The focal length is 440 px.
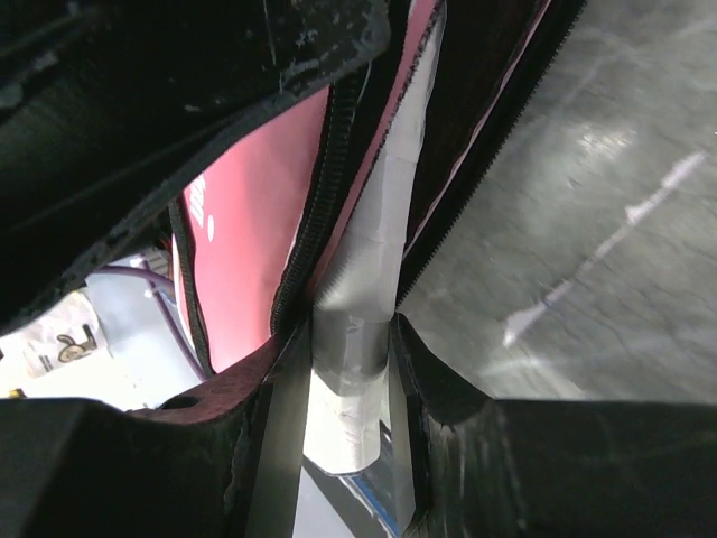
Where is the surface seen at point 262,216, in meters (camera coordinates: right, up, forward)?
(-0.031, 0.015, 0.130)

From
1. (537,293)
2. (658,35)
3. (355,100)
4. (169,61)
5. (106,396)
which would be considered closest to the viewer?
(169,61)

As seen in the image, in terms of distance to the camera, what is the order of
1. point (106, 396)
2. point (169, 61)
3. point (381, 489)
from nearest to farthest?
point (169, 61) → point (381, 489) → point (106, 396)

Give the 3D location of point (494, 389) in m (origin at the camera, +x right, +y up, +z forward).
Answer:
(0.051, -0.049, 0.175)

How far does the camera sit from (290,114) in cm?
10.0

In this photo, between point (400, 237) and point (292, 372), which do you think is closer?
point (292, 372)

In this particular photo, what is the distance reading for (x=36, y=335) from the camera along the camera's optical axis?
2.200ft

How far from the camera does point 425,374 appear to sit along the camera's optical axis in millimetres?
90

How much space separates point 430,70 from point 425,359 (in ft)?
0.23

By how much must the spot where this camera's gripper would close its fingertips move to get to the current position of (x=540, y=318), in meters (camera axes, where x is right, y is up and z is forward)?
(0.064, 0.001, 0.000)

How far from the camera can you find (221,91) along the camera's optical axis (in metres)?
0.06

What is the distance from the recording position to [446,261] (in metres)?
0.17

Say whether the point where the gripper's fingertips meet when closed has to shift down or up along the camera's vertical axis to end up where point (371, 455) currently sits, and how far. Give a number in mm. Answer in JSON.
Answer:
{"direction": "down", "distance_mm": 52}

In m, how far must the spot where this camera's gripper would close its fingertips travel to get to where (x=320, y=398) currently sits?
0.03

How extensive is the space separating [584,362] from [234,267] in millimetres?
124

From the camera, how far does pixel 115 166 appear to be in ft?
0.21

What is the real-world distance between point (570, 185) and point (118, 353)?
2.495 ft

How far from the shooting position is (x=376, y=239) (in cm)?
12.0

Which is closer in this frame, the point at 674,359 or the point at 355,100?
the point at 355,100

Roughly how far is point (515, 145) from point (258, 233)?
0.274 feet

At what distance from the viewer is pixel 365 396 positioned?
14.6 cm

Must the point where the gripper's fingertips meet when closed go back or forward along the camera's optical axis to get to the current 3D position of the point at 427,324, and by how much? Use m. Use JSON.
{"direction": "forward", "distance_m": 0.040}

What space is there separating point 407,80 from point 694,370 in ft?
0.37

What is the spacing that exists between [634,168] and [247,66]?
0.10 m

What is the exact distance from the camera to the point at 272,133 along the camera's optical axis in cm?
11.1

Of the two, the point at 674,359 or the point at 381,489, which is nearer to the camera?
the point at 674,359

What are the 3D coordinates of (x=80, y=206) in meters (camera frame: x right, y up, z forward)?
(-0.042, 0.009, 0.064)
